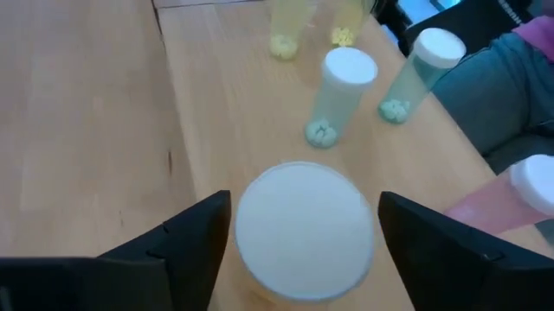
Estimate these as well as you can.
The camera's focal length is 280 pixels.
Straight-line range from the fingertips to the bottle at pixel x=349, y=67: 73 mm.
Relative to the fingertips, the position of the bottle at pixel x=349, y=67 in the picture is higher.
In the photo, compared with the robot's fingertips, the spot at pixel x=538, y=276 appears lower.
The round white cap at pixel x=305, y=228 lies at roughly 90 mm from the camera.
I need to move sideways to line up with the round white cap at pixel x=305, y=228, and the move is 2 mm left.
